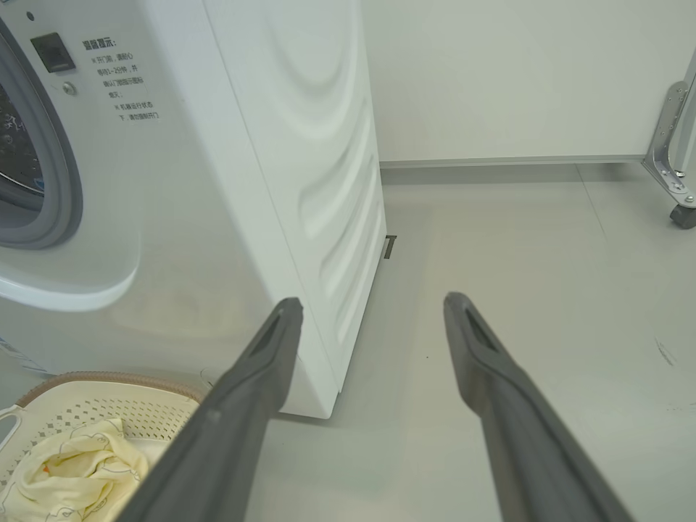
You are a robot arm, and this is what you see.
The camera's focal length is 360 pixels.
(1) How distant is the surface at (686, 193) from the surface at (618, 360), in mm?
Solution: They're about 429 mm apart.
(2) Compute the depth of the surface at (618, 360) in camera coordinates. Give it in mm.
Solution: 493 mm or so.
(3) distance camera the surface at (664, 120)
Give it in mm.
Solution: I'd say 665 mm.
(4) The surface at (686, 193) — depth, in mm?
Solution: Close to 648 mm.
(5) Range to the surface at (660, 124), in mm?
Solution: About 672 mm from the camera.
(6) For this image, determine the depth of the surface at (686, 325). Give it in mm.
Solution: It's roughly 512 mm from the lens.
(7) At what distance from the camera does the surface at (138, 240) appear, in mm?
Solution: I'd say 318 mm.
